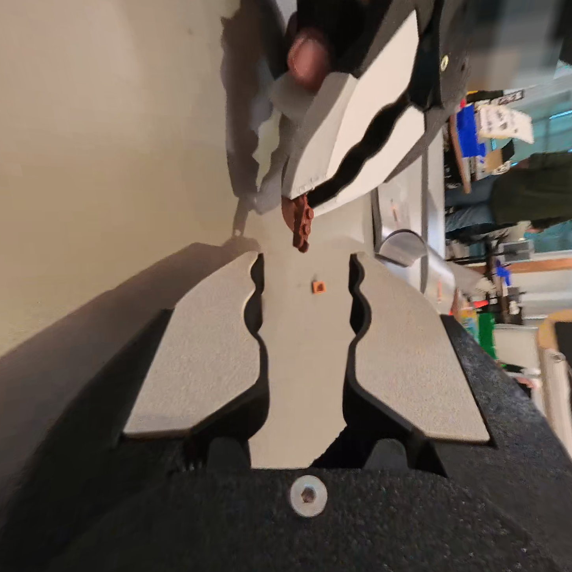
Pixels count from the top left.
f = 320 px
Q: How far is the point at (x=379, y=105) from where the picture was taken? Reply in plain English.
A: The point at (x=379, y=105) lies at roughly 139 millimeters from the camera.
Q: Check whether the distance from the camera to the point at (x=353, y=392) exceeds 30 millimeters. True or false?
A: true
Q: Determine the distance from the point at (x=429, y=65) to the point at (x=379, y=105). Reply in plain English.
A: distance from the point at (x=429, y=65) to the point at (x=379, y=105) is roughly 42 millimeters
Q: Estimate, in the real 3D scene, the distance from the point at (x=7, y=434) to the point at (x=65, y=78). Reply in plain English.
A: Between the point at (x=7, y=434) and the point at (x=65, y=78), the distance is 110 millimeters.
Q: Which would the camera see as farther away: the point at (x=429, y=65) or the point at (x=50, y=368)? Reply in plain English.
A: Of the point at (x=429, y=65) and the point at (x=50, y=368), the more remote from the camera is the point at (x=429, y=65).
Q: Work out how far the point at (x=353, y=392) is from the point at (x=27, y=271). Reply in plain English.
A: The estimated distance from the point at (x=27, y=271) to the point at (x=353, y=392) is 99 millimeters.
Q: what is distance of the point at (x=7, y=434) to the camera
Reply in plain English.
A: Judging by eye, the point at (x=7, y=434) is 93 millimeters from the camera.
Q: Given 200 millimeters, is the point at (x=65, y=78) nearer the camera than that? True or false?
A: true
